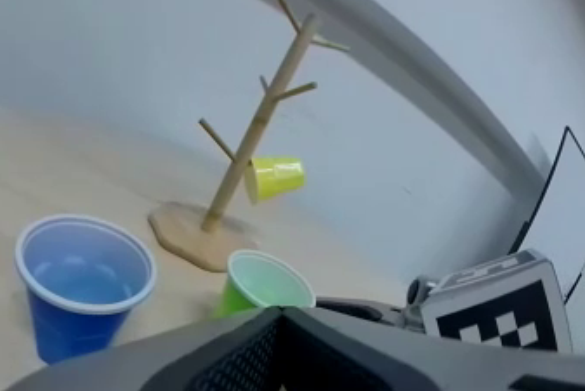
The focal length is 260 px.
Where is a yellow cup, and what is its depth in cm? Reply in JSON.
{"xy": [269, 178], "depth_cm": 35.3}
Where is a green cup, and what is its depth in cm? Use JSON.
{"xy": [257, 282], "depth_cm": 21.6}
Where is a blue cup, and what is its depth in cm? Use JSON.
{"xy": [87, 273], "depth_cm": 13.8}
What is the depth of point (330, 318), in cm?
9.4
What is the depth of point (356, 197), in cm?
108.8
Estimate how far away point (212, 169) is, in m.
0.758
